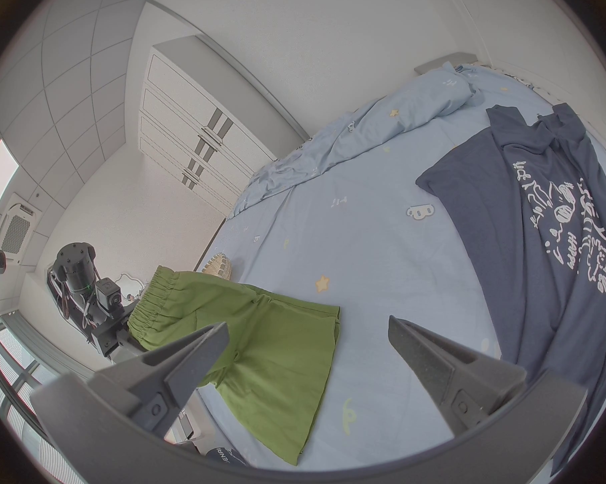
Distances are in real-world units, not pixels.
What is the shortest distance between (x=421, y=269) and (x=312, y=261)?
236 mm

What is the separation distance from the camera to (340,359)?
233 millimetres

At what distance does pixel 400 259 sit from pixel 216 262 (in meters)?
0.74

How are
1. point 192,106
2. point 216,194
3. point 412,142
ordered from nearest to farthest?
1. point 412,142
2. point 192,106
3. point 216,194

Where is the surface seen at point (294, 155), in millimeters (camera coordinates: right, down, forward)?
(-50, -523, 978)

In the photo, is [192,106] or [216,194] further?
[216,194]

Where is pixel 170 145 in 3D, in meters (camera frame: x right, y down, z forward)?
(-1.517, -1.093, 1.509)

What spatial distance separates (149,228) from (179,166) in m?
1.70

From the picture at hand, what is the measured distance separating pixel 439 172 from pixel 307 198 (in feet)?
1.41

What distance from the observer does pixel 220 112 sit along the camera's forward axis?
1.08 m

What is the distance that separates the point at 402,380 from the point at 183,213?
12.055 ft

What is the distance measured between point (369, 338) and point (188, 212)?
11.653 feet

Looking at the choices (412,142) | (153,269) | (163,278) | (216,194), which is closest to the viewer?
(163,278)

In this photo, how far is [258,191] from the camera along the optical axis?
1006 millimetres

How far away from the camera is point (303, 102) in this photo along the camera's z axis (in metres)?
1.31

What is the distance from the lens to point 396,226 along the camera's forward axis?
30.3cm

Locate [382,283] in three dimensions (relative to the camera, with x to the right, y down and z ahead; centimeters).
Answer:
(12.9, 6.8, 26.3)

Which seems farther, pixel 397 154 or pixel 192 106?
pixel 192 106

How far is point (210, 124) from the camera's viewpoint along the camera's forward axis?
1200mm

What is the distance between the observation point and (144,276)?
252.3 centimetres

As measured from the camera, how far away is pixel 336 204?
0.47 metres

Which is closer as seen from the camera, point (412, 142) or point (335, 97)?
point (412, 142)

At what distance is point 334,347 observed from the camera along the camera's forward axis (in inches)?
9.78
